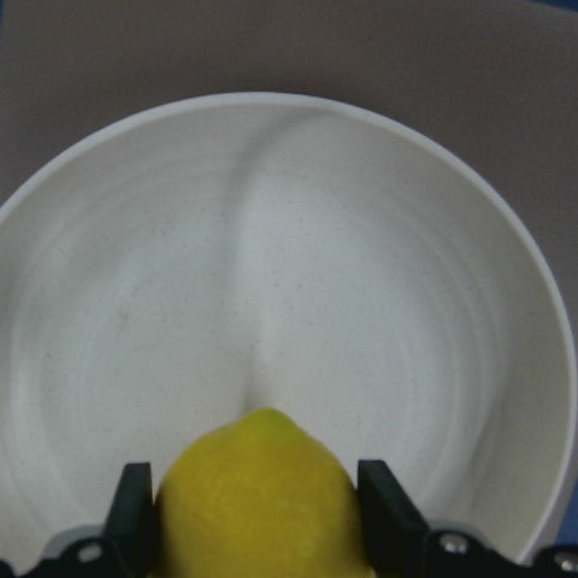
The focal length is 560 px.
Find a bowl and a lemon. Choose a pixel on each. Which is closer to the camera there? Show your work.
Bowl: at (226, 255), depth ≈ 18.4 cm
Lemon: at (255, 502), depth ≈ 13.5 cm
Depths: 13.5 < 18.4
Answer: lemon
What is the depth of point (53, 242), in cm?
17.6
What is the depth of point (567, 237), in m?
0.19
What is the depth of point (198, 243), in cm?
18.3
